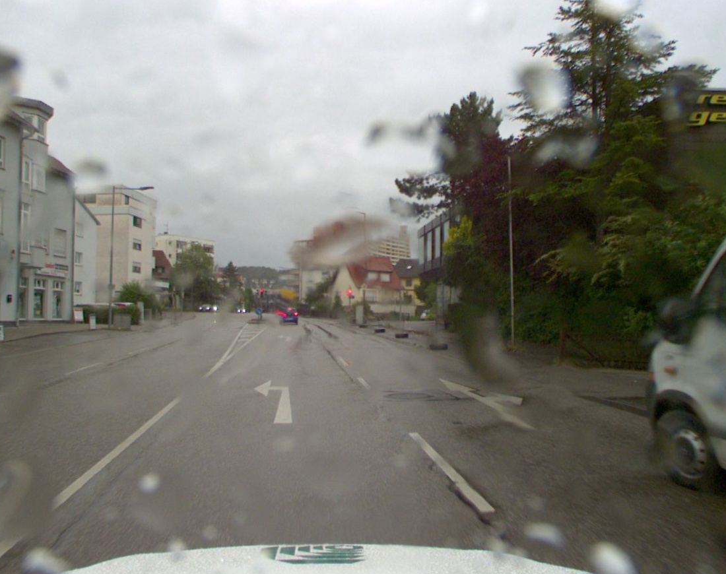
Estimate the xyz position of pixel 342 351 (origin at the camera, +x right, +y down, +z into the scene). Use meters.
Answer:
(-0.78, 2.07, 20.47)

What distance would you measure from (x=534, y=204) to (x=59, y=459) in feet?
63.3

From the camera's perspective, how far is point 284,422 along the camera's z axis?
27.0 ft

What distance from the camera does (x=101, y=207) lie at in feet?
243

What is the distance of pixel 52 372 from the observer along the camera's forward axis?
46.1 ft

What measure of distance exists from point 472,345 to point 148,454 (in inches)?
728

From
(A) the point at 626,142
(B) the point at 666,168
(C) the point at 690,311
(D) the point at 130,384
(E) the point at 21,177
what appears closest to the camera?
(C) the point at 690,311

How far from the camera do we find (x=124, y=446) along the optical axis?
6.62m

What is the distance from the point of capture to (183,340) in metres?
26.3

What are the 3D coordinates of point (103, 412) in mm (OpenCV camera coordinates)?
(-3780, 1797, 8899)

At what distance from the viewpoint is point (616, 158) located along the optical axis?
19.4 metres

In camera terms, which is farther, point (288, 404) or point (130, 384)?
point (130, 384)

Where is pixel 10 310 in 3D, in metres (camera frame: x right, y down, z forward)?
(-16.78, 1.09, 28.82)

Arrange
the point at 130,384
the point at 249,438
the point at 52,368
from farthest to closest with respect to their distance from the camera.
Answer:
the point at 52,368 → the point at 130,384 → the point at 249,438

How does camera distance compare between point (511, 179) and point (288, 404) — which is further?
point (511, 179)

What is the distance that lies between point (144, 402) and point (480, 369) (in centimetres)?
798

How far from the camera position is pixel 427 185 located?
34.6 metres

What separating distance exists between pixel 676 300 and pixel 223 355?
15378mm

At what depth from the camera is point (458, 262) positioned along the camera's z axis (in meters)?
30.8

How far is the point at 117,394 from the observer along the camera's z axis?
10736 millimetres

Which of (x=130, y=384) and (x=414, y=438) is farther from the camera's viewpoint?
(x=130, y=384)

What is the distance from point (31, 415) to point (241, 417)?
3.01 m

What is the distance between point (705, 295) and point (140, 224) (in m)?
78.7
